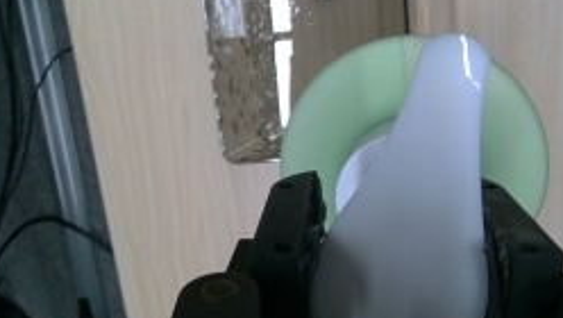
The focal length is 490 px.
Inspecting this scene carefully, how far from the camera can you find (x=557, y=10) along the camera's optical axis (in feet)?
1.217

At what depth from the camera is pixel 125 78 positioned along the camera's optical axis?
51.5 cm

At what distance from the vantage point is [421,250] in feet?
0.278

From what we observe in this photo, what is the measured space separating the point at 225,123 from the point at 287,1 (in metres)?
0.124

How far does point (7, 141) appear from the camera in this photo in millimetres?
1424

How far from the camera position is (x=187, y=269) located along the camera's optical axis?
54.6 cm

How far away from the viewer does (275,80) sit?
1.508ft

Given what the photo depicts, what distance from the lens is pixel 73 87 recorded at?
4.337 feet

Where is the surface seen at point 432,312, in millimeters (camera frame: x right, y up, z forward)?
(26, -26, 81)

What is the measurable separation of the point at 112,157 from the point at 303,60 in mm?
236

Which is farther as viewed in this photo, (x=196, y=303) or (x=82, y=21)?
(x=82, y=21)

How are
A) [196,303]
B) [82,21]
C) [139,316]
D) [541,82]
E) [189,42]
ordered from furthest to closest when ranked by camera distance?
1. [139,316]
2. [82,21]
3. [189,42]
4. [541,82]
5. [196,303]

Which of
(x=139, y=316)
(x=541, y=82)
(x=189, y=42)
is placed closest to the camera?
(x=541, y=82)

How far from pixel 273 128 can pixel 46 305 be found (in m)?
1.344

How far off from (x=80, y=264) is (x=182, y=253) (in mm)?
1025

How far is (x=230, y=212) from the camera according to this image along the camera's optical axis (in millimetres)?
512

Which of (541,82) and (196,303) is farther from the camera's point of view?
(541,82)

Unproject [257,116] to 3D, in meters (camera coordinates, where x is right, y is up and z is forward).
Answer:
(-0.021, 0.039, 0.470)

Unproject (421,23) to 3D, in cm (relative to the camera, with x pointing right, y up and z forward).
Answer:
(11.7, 11.3, 40.8)

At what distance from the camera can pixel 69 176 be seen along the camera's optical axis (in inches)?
54.49

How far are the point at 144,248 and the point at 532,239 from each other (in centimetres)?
52.6

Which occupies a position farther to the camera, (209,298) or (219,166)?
(219,166)

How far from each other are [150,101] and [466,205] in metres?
0.460
